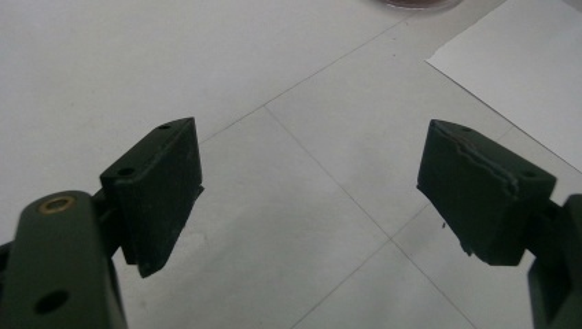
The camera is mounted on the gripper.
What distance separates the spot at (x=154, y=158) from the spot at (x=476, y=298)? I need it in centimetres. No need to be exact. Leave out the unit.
13

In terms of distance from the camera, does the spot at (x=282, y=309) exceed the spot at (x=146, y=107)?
No

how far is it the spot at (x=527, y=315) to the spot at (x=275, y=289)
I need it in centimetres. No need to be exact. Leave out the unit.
10

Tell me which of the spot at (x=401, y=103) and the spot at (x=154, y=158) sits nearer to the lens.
spot at (x=154, y=158)

